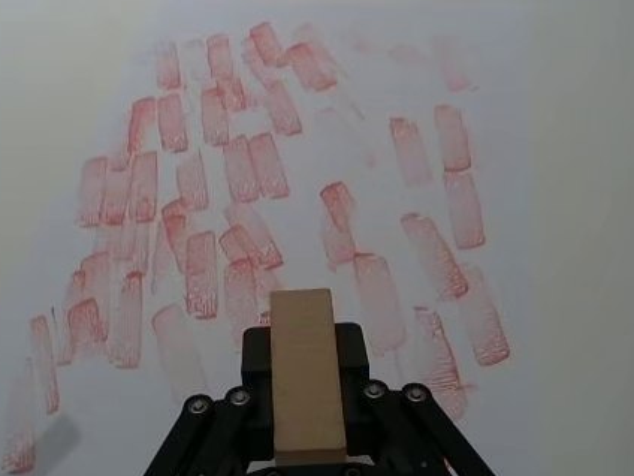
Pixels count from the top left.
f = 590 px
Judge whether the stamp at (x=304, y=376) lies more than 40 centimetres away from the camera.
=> no
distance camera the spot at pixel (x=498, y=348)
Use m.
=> 0.213
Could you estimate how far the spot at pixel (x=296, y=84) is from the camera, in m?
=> 0.286
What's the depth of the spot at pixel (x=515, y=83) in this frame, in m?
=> 0.273
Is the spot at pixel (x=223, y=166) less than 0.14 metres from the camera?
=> no
